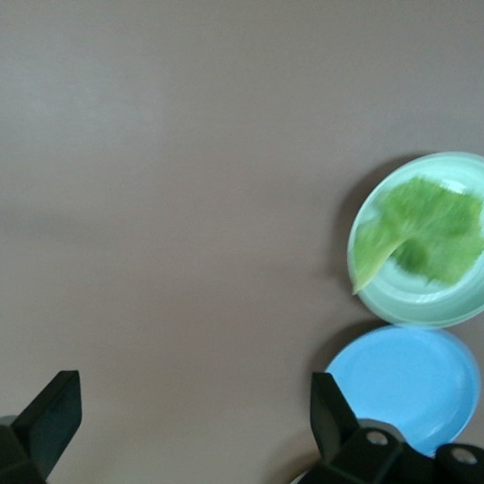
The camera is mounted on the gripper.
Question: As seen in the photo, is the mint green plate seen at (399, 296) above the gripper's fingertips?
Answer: Yes.

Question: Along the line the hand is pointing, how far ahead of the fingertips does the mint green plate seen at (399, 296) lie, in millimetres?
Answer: 299 millimetres.

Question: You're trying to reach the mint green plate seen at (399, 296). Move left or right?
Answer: Right.

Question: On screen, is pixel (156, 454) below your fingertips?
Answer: Yes.

